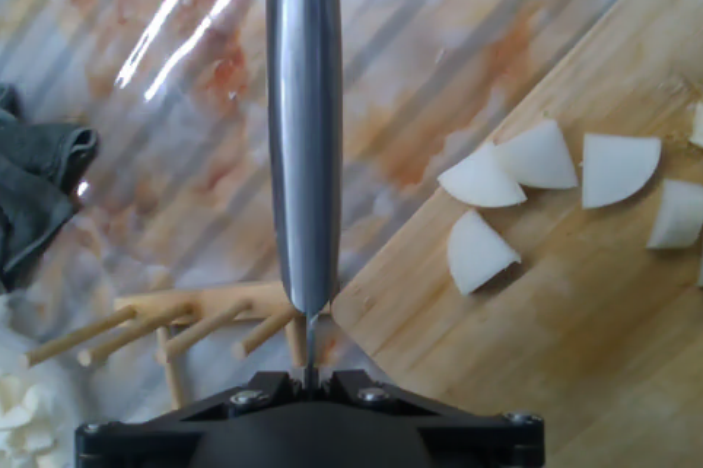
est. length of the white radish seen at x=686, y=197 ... 31mm.
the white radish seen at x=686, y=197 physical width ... 19mm.
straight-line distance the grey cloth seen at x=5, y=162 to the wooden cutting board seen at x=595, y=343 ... 384mm.
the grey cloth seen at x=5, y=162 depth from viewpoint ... 448mm.
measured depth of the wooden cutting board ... 337mm.
